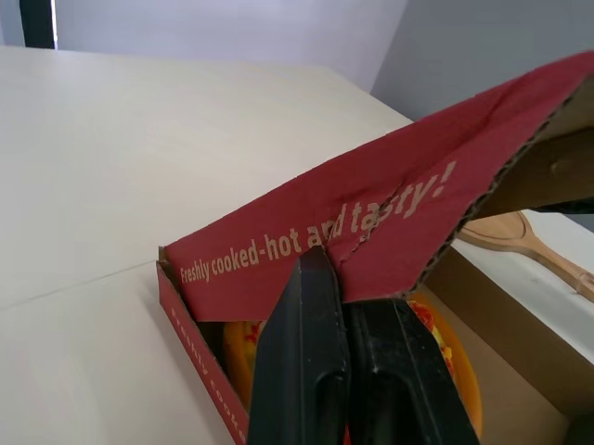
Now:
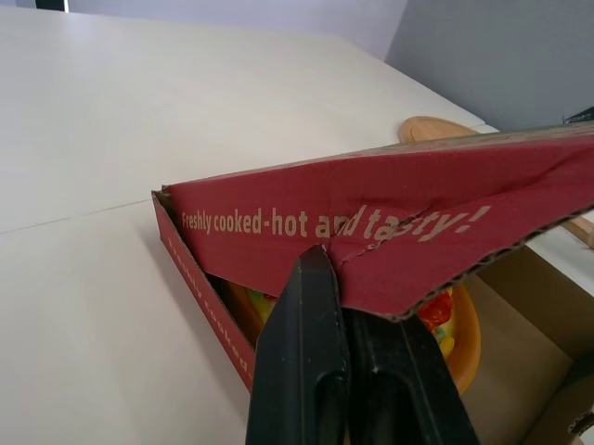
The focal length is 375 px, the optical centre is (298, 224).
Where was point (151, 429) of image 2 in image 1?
out of view
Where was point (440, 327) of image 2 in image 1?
hidden
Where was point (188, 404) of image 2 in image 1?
out of view
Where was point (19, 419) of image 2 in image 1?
out of view
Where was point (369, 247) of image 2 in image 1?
on the gripper
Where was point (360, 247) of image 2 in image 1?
on the gripper
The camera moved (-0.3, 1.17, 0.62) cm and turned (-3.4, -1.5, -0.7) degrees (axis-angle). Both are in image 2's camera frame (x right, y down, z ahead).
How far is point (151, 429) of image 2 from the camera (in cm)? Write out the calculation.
Same point in image 1: out of view, so can't triangulate
Estimated depth ≈ 16.3 cm
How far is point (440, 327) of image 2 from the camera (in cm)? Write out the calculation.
Same point in image 1: hidden, so can't triangulate
Estimated depth ≈ 22.6 cm
